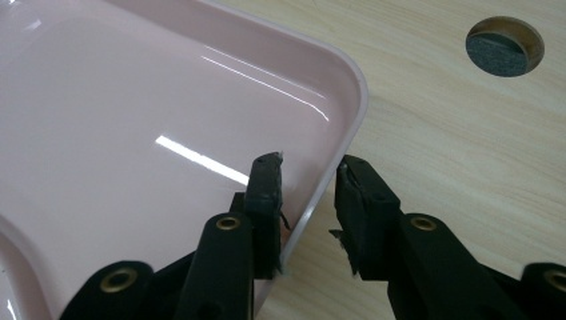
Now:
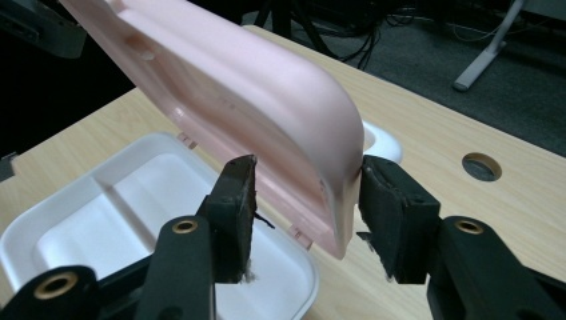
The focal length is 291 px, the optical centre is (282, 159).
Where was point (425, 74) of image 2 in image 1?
out of view
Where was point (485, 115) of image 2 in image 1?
out of view
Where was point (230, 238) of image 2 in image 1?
on the gripper
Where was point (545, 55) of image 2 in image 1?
out of view
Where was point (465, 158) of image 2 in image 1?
[471, 33]
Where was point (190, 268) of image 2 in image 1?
on the gripper
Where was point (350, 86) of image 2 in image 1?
out of view
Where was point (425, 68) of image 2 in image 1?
out of view
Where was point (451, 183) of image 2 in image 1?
[448, 95]
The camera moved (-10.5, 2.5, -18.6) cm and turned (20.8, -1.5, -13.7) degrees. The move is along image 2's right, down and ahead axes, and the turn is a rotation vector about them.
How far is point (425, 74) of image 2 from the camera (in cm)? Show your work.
In image 1: out of view, so can't triangulate
Depth ≈ 153.3 cm
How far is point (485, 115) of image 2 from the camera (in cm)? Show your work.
In image 1: out of view, so can't triangulate
Depth ≈ 134.1 cm
